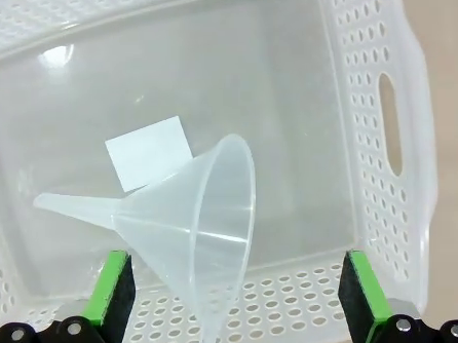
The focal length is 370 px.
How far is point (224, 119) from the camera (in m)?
0.233
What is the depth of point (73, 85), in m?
0.226
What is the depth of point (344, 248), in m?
0.250
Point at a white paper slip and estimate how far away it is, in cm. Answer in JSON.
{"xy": [146, 153], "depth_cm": 23.6}
